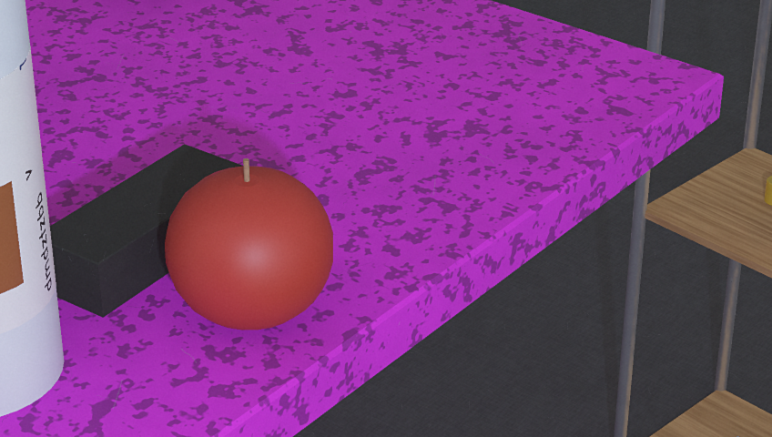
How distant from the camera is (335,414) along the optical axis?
6.476ft

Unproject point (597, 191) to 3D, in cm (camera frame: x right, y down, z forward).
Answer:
(10.9, -1.4, 95.2)

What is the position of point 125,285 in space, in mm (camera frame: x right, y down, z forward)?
(-117, 30, 828)

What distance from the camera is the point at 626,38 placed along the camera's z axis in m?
2.761

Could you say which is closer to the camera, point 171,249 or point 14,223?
point 14,223

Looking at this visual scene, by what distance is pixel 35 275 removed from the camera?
0.746 meters

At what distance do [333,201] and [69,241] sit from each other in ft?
0.478

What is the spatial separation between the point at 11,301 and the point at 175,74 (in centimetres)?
31.1

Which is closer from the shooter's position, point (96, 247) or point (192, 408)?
point (192, 408)

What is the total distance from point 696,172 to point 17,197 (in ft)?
5.860

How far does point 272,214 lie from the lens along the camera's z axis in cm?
77.8

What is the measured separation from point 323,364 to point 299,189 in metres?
0.076

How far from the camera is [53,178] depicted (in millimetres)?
927

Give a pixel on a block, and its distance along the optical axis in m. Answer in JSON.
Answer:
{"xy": [125, 232], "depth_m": 0.829}

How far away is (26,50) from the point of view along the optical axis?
70.8 centimetres

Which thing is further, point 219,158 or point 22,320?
point 219,158

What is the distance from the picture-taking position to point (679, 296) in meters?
2.170

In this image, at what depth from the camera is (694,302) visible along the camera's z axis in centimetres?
215.9
